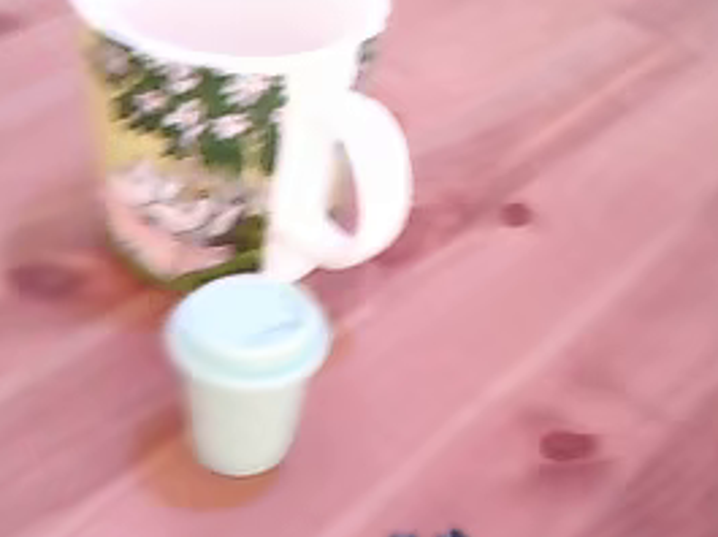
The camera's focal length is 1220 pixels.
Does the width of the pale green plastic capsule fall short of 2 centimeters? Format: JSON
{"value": false}
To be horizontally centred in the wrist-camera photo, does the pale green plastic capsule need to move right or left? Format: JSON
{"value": "right"}
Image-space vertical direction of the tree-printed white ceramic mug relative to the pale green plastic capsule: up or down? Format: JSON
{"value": "up"}
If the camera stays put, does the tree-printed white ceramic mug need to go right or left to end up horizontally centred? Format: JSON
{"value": "right"}
